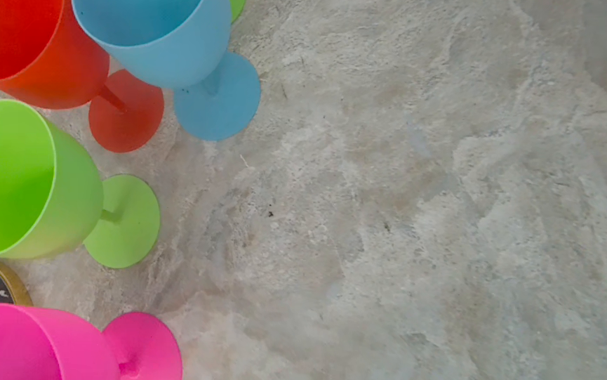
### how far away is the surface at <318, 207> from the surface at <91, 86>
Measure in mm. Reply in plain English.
185 millimetres

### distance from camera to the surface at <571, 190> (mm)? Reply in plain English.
The camera is 362 millimetres from the surface at <571, 190>.

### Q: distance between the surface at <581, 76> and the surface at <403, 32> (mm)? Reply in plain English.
roughly 110 millimetres

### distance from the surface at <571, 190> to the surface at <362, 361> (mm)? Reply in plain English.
Best guess: 164 millimetres.

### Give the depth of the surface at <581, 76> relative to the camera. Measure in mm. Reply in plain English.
Its depth is about 376 millimetres.

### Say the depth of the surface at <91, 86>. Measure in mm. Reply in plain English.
Looks like 294 millimetres.

